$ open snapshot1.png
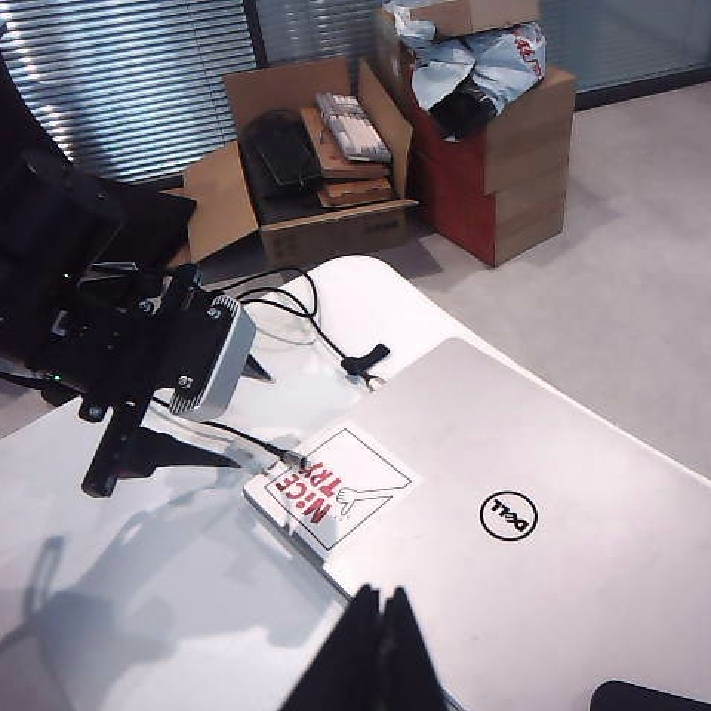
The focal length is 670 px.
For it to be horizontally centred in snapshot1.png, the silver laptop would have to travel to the left.
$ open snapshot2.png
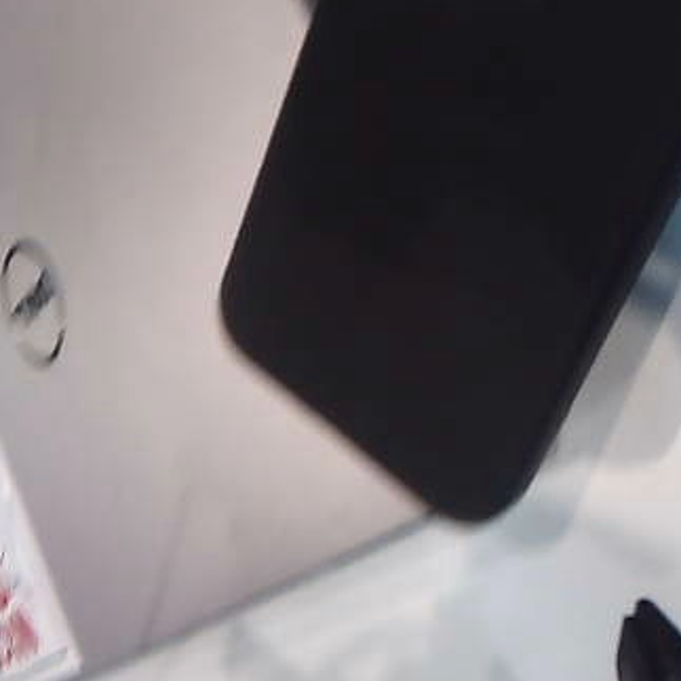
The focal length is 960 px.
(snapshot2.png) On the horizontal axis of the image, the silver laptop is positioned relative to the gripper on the left.
